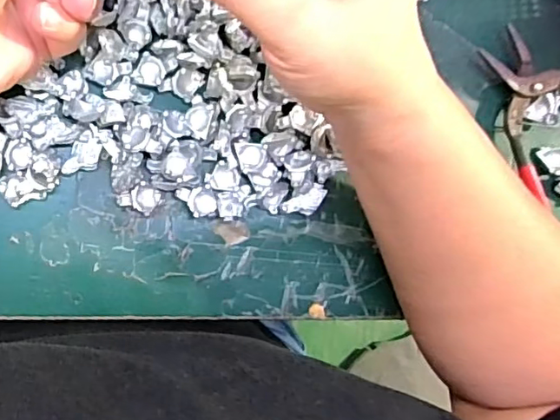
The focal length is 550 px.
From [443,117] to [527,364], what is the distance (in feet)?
0.404

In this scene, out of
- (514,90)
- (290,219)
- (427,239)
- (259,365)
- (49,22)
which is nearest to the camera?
(49,22)

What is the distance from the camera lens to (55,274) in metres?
0.268

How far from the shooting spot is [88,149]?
264mm

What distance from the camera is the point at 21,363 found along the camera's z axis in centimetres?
19.6

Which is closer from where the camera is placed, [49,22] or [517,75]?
[49,22]

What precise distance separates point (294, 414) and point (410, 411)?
0.054 m

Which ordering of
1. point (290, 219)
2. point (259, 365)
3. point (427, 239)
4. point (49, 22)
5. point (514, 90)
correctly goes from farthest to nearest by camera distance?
point (514, 90) > point (290, 219) > point (427, 239) > point (259, 365) > point (49, 22)

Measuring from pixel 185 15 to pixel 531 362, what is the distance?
23.2 cm

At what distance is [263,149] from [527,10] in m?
0.188

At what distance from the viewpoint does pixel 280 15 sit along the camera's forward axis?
0.670 feet

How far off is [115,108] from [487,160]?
171 millimetres

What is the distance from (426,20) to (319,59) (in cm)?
16.4

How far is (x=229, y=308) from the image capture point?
305mm

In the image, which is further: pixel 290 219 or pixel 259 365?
pixel 290 219

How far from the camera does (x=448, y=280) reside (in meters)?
0.277

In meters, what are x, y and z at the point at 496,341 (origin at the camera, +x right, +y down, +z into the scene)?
(0.094, 0.061, 0.283)

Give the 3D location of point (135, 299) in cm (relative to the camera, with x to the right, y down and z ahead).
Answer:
(-7.8, 4.8, 28.4)

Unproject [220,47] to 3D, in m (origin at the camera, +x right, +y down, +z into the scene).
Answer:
(-0.033, -0.084, 0.286)

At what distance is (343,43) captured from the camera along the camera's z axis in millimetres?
208

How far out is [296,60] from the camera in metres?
0.211

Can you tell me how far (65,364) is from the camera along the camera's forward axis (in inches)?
8.06

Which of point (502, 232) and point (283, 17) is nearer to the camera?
point (283, 17)
